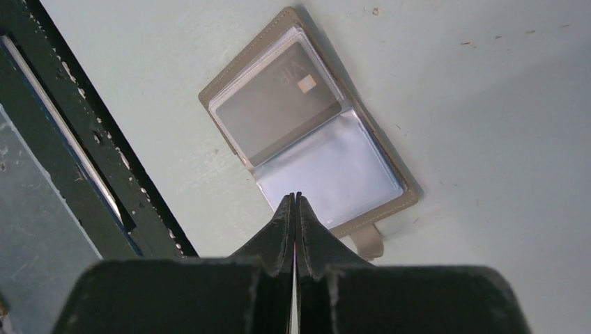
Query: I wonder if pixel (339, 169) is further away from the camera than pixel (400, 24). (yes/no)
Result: yes
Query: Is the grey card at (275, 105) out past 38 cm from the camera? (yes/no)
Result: no
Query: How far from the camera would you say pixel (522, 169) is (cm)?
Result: 18.4 cm
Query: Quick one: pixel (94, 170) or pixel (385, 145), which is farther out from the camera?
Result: pixel (94, 170)
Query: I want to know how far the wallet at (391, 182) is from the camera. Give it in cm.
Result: 20.8 cm
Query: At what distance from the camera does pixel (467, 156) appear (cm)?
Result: 19.2 cm
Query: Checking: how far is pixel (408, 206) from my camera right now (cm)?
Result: 21.2 cm
